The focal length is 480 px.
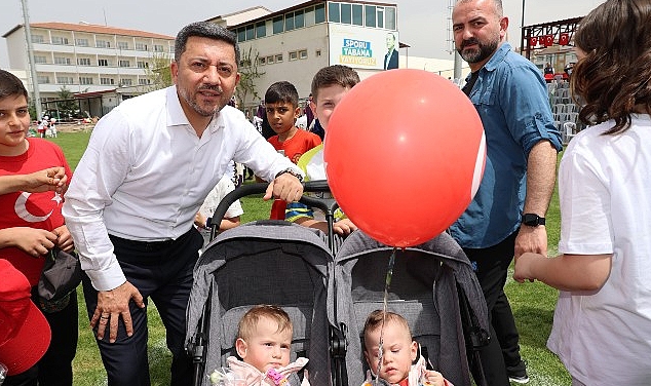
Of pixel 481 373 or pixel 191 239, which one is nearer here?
pixel 481 373

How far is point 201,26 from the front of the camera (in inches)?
93.1

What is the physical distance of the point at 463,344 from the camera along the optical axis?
2325 millimetres

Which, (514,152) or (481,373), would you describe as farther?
(514,152)

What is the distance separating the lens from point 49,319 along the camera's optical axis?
2781 mm

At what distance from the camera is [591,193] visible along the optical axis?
1531 mm

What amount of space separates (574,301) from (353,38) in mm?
39099

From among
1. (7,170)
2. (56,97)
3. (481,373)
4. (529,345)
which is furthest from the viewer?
(56,97)

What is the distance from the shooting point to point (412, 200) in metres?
1.69

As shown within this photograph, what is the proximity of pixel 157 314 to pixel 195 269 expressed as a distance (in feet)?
8.81

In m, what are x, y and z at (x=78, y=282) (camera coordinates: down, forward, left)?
(0.49, 2.59, 1.34)

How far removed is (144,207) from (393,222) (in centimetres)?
140

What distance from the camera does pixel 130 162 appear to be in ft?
7.52

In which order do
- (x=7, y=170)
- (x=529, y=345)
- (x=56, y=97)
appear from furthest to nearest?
(x=56, y=97) → (x=529, y=345) → (x=7, y=170)

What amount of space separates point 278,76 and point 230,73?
41.2 meters

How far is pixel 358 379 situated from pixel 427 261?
2.31 feet

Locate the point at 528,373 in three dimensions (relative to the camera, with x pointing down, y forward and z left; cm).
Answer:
(132, 351, -149)

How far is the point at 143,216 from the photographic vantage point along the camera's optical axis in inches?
97.2

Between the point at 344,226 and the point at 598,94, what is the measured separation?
5.67 ft

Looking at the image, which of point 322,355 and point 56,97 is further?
point 56,97

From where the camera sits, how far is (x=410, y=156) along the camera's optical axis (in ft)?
5.40

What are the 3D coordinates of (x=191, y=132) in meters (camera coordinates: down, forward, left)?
(-0.31, 2.49, 0.70)

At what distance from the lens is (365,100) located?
178cm
